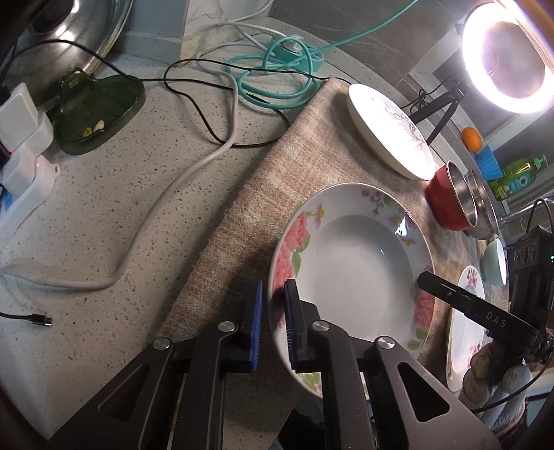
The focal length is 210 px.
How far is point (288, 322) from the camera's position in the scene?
89mm

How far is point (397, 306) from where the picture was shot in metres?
0.174

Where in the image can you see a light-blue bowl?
(497, 261)

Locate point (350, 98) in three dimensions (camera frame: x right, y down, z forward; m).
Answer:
(0.099, -0.167, 0.221)

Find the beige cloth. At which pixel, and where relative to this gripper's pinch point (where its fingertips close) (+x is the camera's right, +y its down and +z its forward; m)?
(277, 180), offset (0.003, -0.077, 0.049)

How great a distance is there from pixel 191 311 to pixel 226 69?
0.328m

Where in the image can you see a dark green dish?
(100, 110)

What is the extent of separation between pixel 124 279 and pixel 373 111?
398 mm

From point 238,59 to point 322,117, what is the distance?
0.205 m

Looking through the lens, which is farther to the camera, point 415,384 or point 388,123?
point 388,123

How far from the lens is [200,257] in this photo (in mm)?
145

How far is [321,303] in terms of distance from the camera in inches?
6.20

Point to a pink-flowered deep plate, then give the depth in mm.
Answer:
(356, 273), 174 mm

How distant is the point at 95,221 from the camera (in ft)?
0.474

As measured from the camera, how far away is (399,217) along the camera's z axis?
7.12 inches

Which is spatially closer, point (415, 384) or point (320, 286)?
point (415, 384)

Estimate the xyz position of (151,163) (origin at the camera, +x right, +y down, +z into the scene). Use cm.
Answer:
(-12.1, -6.5, 17.9)

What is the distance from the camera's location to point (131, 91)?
0.184m

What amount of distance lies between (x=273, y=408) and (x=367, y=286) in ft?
0.449

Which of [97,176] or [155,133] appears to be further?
[155,133]

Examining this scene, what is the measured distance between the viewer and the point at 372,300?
17.2 centimetres

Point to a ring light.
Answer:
(509, 58)
